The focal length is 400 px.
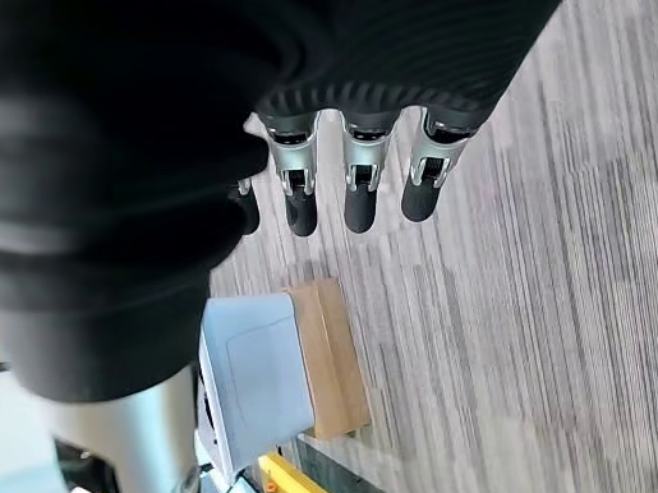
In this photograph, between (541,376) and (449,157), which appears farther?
(541,376)

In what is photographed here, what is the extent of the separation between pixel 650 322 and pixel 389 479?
868mm

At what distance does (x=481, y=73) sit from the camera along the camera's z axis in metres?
0.08

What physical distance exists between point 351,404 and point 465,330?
429 millimetres

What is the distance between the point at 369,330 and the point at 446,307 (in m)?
0.28

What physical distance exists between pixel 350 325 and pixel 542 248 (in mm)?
583

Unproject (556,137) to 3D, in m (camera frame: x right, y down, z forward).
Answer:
(0.310, -0.147, 0.559)

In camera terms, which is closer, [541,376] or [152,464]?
[152,464]

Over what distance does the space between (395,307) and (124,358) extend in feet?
2.90

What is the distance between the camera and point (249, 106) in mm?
63

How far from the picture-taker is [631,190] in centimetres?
49.6

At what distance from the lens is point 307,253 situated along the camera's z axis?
3.973 ft

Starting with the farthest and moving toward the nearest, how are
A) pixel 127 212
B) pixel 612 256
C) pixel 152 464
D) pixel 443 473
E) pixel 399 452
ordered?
pixel 399 452
pixel 443 473
pixel 612 256
pixel 152 464
pixel 127 212

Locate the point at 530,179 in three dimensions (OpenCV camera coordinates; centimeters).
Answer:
(29.7, -9.7, 59.9)

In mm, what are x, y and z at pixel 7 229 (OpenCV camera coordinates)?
(-38, -2, 49)

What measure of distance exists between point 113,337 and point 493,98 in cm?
8.6

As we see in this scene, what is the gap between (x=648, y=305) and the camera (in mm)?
503

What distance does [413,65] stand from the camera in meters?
0.07

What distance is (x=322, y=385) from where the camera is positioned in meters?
1.01

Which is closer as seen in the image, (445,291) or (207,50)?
(207,50)

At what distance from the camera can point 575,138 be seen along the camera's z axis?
1.772 feet

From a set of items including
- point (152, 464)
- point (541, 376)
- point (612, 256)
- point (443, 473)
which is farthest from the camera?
point (443, 473)

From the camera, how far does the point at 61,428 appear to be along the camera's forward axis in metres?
0.07
